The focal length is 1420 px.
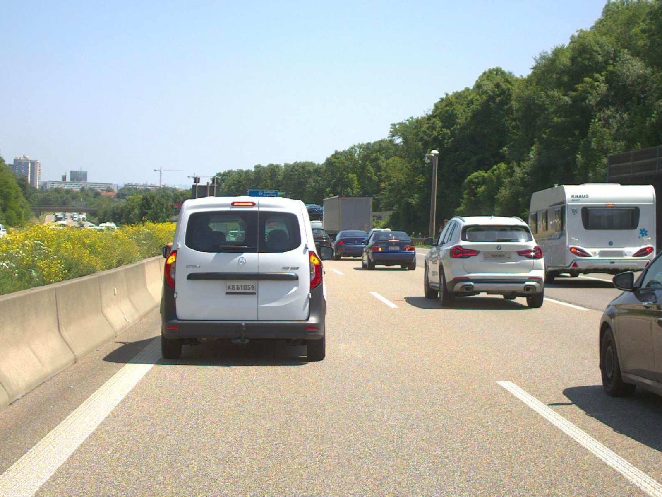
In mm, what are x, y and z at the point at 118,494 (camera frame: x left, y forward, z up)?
(1194, 7935, -1370)

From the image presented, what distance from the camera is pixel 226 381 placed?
13571 mm

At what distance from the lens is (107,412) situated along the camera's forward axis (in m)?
11.3

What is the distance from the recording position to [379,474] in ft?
28.4

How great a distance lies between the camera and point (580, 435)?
33.9 feet

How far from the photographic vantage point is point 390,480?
27.9 feet

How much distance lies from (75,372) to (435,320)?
9431 mm

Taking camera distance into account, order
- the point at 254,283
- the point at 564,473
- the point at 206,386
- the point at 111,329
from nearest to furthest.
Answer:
the point at 564,473 < the point at 206,386 < the point at 254,283 < the point at 111,329

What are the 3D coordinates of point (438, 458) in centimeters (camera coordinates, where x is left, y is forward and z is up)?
(-70, 925, -136)

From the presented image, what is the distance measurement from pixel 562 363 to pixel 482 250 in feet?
30.8

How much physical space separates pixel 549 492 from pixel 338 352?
8.72 metres

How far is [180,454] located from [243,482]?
3.81 feet

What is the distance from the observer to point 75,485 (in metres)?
8.23

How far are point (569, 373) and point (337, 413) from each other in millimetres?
4104

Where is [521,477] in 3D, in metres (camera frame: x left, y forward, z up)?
(-1.14, 8.54, -1.37)

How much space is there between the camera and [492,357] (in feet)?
53.6

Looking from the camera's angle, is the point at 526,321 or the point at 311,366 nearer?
the point at 311,366

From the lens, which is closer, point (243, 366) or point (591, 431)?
point (591, 431)

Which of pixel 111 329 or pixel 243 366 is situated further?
pixel 111 329

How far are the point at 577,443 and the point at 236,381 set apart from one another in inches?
176

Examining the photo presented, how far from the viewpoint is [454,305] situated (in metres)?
26.3

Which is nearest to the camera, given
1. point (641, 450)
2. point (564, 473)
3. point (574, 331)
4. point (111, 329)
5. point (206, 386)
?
point (564, 473)

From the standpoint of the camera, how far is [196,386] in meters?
13.1
